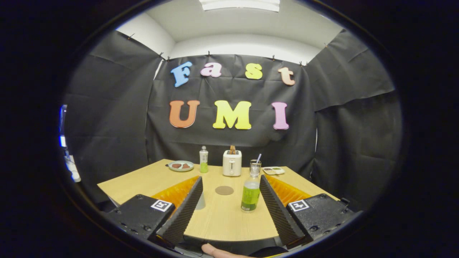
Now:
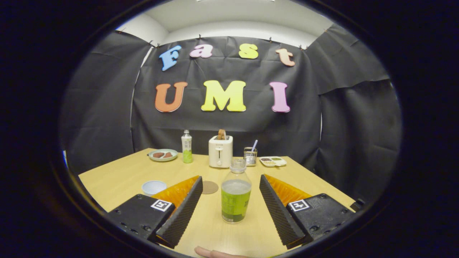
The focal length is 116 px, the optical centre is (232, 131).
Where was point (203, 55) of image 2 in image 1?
[213, 74]
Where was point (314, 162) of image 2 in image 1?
[310, 170]
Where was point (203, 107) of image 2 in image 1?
[214, 125]
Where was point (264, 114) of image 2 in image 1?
[267, 131]
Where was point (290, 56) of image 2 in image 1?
[291, 75]
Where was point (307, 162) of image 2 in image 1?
[303, 171]
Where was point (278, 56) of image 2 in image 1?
[280, 75]
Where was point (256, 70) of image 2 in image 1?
[260, 90]
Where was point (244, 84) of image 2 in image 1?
[249, 104]
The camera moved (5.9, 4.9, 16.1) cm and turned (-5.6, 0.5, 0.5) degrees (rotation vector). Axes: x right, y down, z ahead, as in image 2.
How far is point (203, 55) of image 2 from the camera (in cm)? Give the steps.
Same point in image 1: (213, 74)
Lens distortion: too large to triangulate
Estimated depth: about 85.7 cm
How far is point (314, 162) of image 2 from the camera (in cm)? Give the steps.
Same point in image 1: (310, 170)
Lens distortion: too large to triangulate
Estimated depth: about 87.1 cm
